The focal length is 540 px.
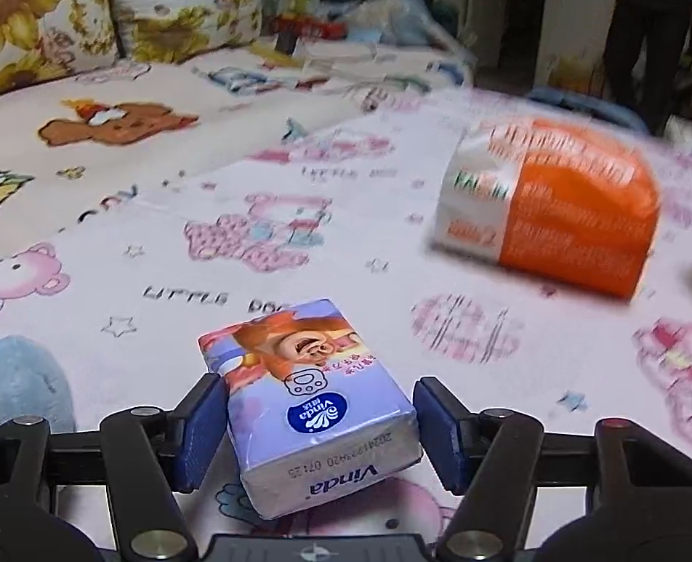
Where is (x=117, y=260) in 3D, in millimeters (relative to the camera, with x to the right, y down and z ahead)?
(-104, -9, 232)

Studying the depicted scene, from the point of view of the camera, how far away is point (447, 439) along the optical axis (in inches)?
3.88

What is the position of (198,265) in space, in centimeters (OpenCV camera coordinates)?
(-6.6, -0.7, 23.6)

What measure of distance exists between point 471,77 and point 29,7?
1076 millimetres

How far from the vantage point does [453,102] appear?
0.603 meters

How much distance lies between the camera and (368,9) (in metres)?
1.455

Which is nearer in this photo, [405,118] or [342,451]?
[342,451]

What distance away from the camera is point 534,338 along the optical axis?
0.209 meters

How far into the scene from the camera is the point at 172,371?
17.6 centimetres

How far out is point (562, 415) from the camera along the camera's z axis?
0.170 meters

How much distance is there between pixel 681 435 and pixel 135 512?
0.586 feet

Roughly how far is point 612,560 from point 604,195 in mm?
201

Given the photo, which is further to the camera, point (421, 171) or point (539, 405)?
point (421, 171)

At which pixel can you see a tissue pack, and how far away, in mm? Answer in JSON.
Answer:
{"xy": [310, 407], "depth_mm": 112}

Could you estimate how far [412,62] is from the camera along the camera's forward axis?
4.177 ft

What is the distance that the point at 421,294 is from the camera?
0.233m

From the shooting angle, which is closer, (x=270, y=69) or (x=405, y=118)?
(x=405, y=118)

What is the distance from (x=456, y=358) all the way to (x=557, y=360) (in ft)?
0.135
